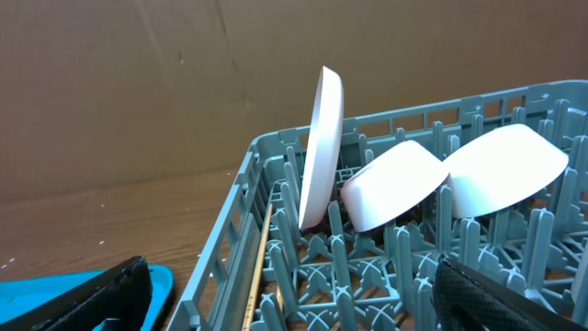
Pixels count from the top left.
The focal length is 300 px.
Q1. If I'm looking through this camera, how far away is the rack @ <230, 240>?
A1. 0.30 metres

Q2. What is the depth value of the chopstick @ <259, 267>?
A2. 0.33 metres

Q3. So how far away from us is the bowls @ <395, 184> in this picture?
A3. 0.28 metres

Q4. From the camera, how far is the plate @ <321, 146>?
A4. 0.26 metres

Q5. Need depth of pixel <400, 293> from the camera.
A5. 0.26 metres

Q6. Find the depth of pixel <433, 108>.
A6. 0.44 metres

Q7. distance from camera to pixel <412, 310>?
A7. 0.26 metres

